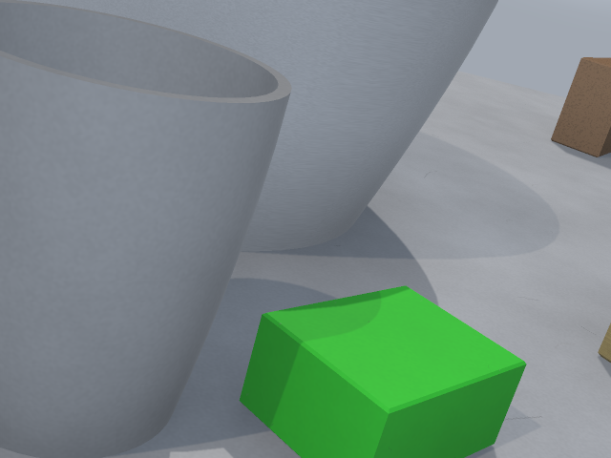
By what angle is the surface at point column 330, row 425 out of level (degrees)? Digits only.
90

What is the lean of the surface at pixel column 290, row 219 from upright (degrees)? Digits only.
18

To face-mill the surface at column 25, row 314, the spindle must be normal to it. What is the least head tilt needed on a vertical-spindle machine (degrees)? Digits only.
83

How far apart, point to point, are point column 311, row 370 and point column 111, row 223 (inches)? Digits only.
2

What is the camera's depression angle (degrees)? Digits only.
21

